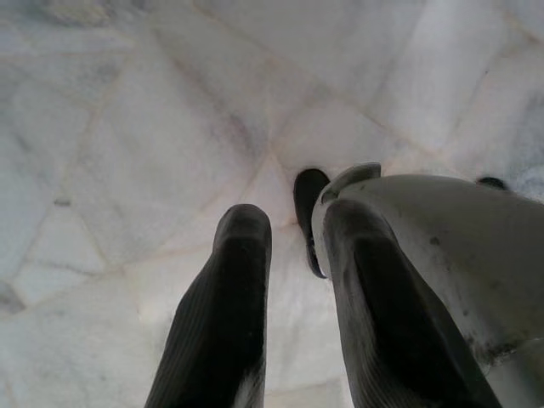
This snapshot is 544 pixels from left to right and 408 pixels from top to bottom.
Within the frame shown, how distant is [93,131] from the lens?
2.006ft

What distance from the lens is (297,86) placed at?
0.591m

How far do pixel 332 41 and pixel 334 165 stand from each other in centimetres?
21.0

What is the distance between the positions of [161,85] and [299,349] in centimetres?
54.1

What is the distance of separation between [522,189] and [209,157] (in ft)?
1.808

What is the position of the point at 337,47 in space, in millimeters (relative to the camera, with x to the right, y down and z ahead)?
(106, -265, 583)

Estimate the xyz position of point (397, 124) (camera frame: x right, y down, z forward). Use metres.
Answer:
(0.213, -0.136, 0.594)

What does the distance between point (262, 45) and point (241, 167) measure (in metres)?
0.211

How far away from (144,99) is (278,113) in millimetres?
236

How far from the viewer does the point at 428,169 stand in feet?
1.970

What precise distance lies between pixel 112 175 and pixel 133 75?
0.180 metres

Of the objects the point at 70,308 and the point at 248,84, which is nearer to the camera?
the point at 248,84

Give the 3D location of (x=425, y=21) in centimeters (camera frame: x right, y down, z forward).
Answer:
(26.0, -31.2, 58.8)

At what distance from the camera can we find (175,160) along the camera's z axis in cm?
61.2

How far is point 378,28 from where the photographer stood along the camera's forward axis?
58.0 centimetres

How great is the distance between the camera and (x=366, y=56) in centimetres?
58.4

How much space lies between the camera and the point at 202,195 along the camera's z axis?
0.617 m

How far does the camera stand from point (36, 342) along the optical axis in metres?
0.666

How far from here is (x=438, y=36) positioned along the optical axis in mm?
584
